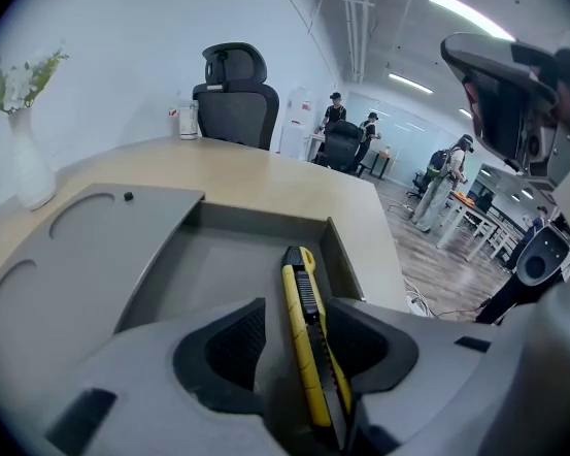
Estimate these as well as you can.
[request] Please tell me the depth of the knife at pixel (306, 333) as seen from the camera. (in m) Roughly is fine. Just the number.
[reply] 0.09
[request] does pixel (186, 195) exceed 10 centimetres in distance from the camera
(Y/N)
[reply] Y
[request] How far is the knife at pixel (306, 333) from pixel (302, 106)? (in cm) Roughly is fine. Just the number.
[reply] 210
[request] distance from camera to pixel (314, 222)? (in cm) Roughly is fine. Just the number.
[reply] 17
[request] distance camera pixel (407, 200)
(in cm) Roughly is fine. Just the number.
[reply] 298
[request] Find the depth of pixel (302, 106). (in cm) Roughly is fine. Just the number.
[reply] 154
